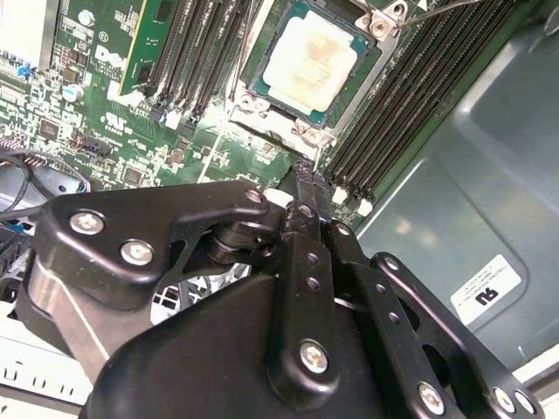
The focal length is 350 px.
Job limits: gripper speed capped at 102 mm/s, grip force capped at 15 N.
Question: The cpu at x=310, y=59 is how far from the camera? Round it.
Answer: 19 centimetres

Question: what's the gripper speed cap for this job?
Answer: The gripper speed is capped at 102 mm/s.

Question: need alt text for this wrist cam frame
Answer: A black robotic gripper reaches over a green server motherboard with an exposed processor and memory slots.

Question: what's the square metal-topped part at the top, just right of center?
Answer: It's a CPU sitting in its socket.

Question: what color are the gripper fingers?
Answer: The gripper fingers are black.

